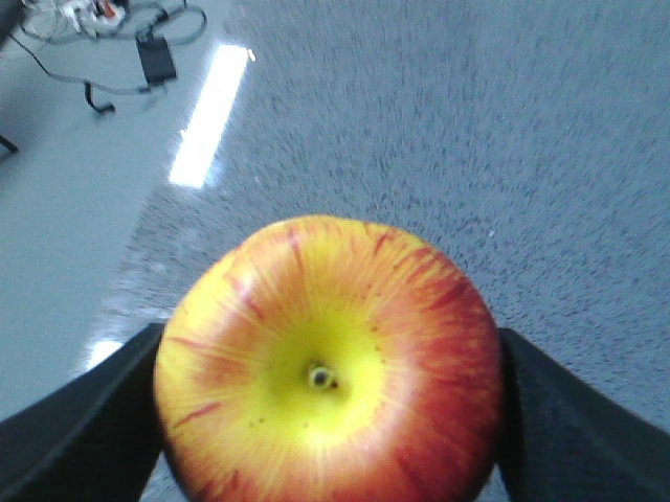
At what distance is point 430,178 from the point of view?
1.371ft

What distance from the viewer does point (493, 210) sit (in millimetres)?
401

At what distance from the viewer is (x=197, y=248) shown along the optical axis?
0.381 meters

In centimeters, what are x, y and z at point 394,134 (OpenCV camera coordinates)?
(5.3, -8.7, 44.6)

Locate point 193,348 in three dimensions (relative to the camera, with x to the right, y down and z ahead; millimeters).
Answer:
(-28, 23, 104)

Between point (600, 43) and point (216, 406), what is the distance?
21.84 inches

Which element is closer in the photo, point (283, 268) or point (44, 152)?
point (283, 268)

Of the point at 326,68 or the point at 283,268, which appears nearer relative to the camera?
the point at 283,268

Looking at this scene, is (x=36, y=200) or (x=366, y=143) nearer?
(x=366, y=143)

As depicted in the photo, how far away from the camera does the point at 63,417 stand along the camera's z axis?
8.2cm

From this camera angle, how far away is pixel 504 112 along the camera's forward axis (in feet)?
1.515

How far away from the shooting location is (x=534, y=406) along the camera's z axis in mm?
91

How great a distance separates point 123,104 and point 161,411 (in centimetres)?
179.8

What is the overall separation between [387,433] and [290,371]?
0.075 ft

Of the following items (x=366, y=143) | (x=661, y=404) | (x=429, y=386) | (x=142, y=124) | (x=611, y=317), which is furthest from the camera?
(x=142, y=124)

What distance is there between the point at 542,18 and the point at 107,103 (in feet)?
5.004

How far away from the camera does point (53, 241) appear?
1.413 m

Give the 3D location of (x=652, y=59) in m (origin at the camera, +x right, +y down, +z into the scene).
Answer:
(0.311, -0.171, 0.505)

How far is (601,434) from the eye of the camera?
2.93 inches

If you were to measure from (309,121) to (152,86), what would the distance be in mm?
1488

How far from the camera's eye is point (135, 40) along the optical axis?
188.5 cm

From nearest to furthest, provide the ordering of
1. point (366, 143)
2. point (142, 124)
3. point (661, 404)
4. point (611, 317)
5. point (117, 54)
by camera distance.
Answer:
point (661, 404)
point (611, 317)
point (366, 143)
point (142, 124)
point (117, 54)
